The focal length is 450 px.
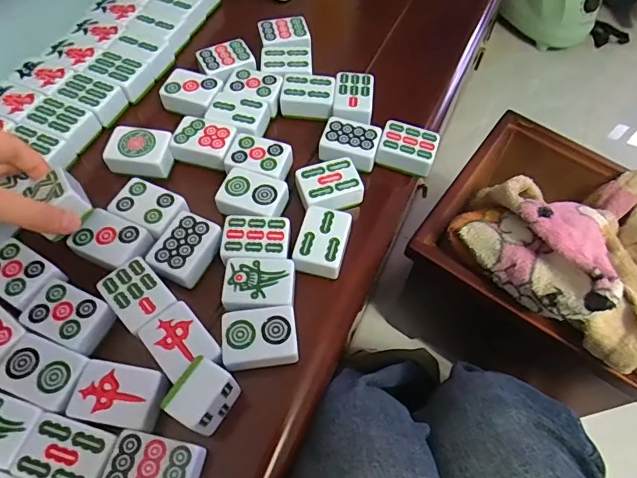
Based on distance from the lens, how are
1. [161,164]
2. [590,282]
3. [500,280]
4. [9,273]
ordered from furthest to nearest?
[500,280] > [590,282] > [161,164] > [9,273]

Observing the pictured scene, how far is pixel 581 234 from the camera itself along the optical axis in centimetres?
46.9

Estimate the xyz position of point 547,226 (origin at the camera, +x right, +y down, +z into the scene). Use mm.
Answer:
(240, -13, 455)

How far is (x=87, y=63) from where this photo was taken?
42.1 centimetres

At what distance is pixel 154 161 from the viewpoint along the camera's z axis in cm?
36.4

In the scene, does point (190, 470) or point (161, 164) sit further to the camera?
point (161, 164)

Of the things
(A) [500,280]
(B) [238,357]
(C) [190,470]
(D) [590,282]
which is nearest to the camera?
(C) [190,470]

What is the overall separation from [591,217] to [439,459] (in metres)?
0.35

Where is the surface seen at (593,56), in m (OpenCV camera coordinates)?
(0.714, -0.474, 1.122)

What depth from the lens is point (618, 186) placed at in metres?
0.60

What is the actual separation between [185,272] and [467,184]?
423mm

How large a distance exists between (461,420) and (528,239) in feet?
0.76

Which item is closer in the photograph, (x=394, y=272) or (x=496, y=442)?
(x=496, y=442)

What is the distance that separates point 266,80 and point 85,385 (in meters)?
0.28

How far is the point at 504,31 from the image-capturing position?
1.19m

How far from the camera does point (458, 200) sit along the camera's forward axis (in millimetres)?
593

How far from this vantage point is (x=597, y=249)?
480 millimetres

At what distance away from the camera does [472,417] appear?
0.34 meters

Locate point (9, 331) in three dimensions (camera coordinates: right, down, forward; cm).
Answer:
(-19.8, 5.9, 29.6)

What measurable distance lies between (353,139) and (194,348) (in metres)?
0.21

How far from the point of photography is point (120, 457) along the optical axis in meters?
0.26

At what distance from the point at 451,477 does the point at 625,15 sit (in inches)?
58.75

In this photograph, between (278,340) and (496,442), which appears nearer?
(278,340)
